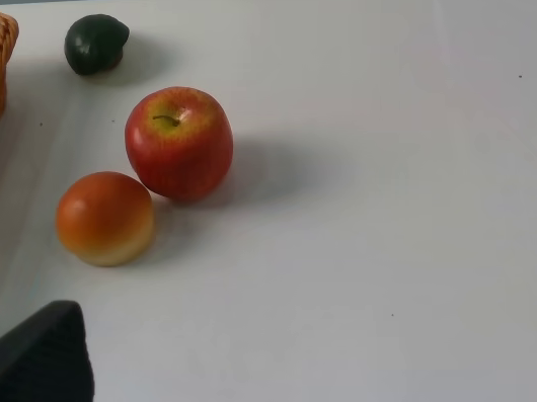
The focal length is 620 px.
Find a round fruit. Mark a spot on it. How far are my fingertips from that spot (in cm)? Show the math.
Where the fingertips would meet: at (317, 314), depth ≈ 12.0 cm
Round fruit: at (105, 218), depth ≈ 41.6 cm
Ahead = object depth - fingertip depth = 41.6 - 12.0 = 29.6 cm
Right of the fingertips ≈ -13.6 cm
Down from the fingertips ≈ 0.9 cm
Total distance = √(ahead² + right² + down²) = √(29.6² + (-13.6)² + 0.9²) = 32.6 cm
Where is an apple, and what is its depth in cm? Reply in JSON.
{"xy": [178, 141], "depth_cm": 43.6}
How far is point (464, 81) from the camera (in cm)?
55.8
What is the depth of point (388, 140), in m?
0.513
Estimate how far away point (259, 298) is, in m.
0.423
